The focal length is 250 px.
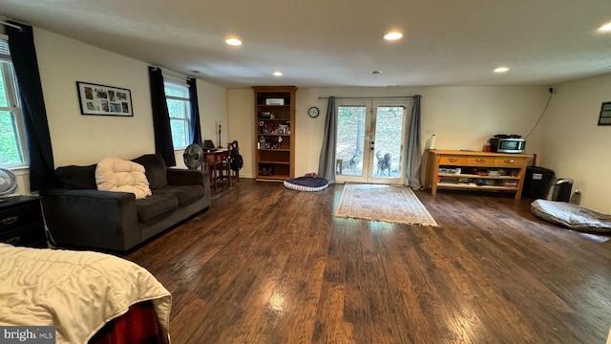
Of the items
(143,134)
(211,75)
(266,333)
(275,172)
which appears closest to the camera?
(266,333)

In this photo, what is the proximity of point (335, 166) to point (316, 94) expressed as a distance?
5.74 ft

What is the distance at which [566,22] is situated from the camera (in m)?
2.00

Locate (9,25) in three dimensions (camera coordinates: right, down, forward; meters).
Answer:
(-2.58, -1.27, 2.17)

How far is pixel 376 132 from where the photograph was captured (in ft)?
18.7

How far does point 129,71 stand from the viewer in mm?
3406

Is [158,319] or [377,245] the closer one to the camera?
[158,319]

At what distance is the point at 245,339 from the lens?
1506mm

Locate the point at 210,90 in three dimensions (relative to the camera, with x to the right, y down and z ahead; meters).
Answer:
(-2.05, -1.76, 5.39)

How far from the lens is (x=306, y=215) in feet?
12.0

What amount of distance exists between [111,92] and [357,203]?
152 inches

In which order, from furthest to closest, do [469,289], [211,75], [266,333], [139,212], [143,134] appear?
1. [211,75]
2. [143,134]
3. [139,212]
4. [469,289]
5. [266,333]

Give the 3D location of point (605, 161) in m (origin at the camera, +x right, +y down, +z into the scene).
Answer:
(4.47, -0.15, 3.72)

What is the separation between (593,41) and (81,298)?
4314mm

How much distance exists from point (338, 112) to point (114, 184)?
14.6 ft

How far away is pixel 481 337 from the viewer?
5.10ft

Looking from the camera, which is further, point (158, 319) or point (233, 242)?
point (233, 242)

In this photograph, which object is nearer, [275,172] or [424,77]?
[424,77]

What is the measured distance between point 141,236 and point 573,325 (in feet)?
11.8

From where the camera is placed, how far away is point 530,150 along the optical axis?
5.17 m

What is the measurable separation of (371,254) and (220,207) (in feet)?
8.08

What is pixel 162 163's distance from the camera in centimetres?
363

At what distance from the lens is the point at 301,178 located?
18.9ft
